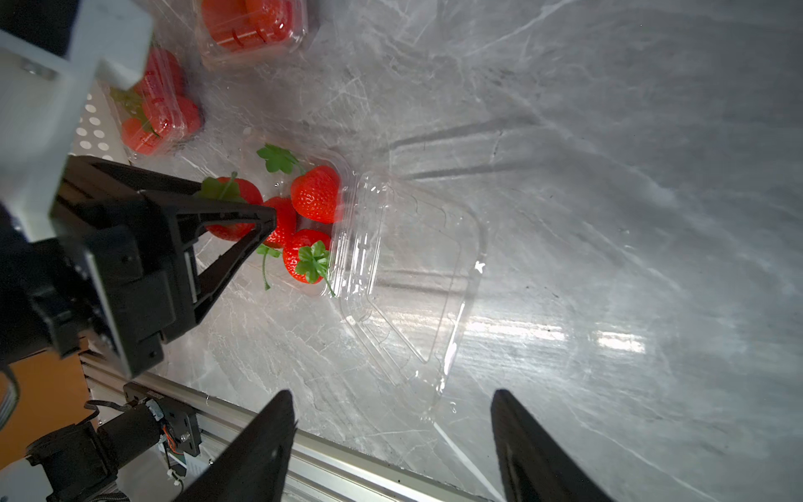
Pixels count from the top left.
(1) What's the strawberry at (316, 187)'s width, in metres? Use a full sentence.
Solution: Measured across, the strawberry at (316, 187) comes to 0.035 m.
